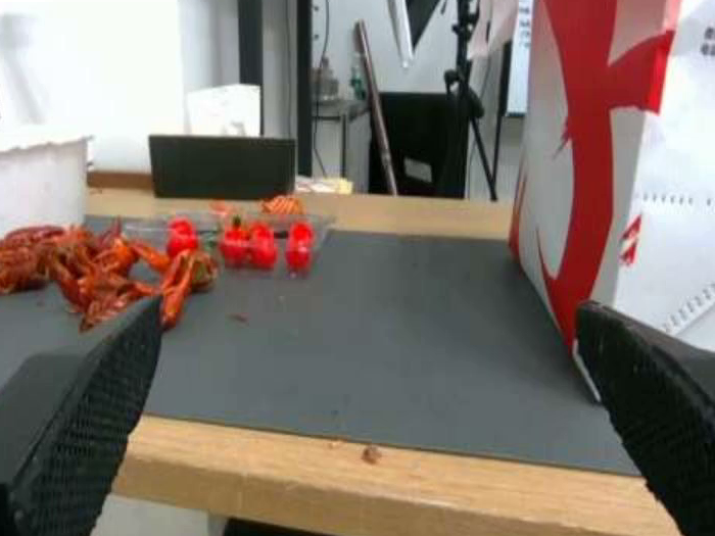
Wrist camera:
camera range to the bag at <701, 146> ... 0.282 m
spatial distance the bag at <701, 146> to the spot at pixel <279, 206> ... 0.467 m
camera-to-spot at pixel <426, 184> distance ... 2.845 m
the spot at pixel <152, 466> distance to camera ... 0.269 m
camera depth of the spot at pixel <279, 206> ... 0.651 m
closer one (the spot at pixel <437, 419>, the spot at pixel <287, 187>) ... The spot at pixel <437, 419>
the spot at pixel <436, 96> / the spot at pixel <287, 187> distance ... 2.061 m
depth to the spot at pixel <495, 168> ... 2.600 m
